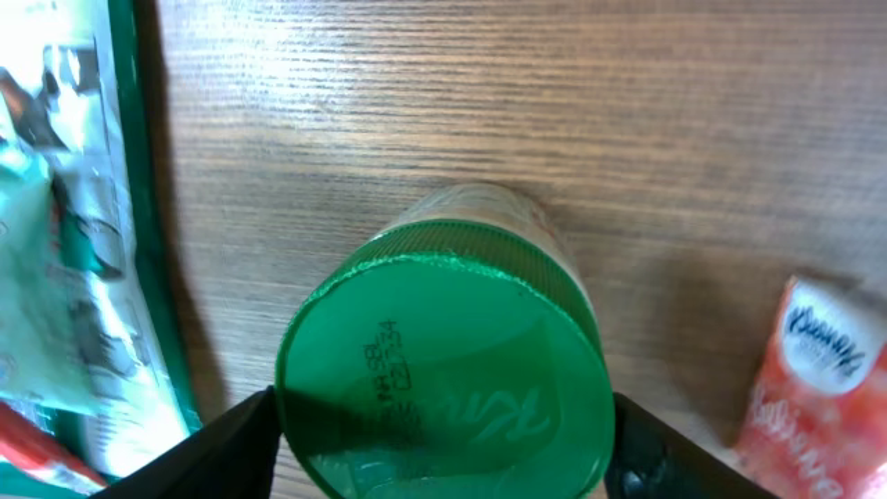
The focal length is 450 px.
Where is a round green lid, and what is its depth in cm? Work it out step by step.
Position in the image: (445, 395)
Endpoints: (277, 360), (601, 358)
Apparent size = √((601 - 277)² + (360 - 358)²) = 324 px
True size ≈ 5.8 cm
Distance from the camera = focal length × true size / apparent size = 450 × 5.8 / 324 = 8.1 cm
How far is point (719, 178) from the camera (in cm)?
14.1
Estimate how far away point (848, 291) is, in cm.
14.3
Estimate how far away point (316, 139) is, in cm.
16.1
